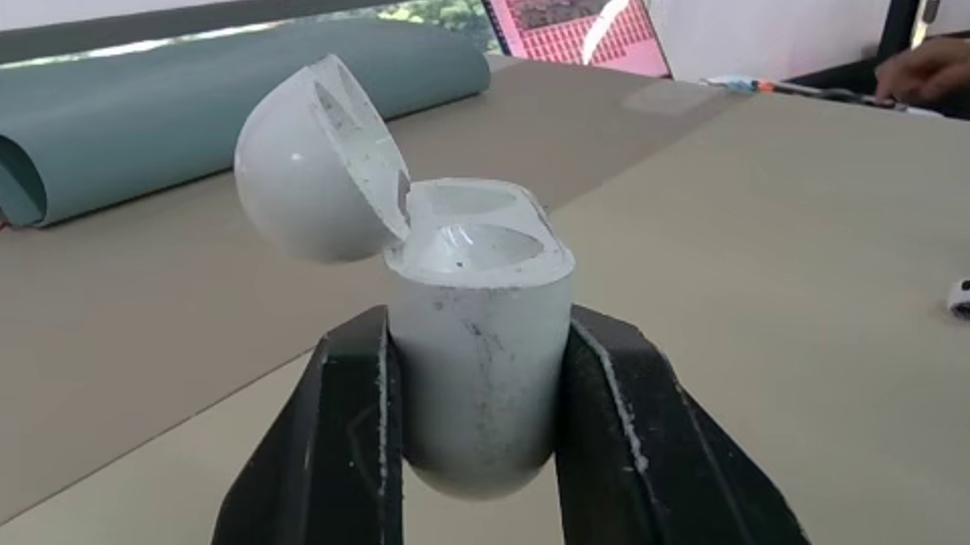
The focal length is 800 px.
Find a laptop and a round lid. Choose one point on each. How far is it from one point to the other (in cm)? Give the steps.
Laptop: at (580, 19), depth ≈ 107.2 cm
Round lid: at (320, 170), depth ≈ 7.8 cm
Gap across the image ≈ 42.2 cm
Depth gap = 107.2 - 7.8 = 99.4 cm
Distance = √(gap across the image² + depth gap²) = √(42.2² + 99.4²) = 108.0 cm
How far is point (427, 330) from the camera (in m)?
0.08
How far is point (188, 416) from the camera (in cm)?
25.4
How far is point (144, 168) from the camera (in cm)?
42.8
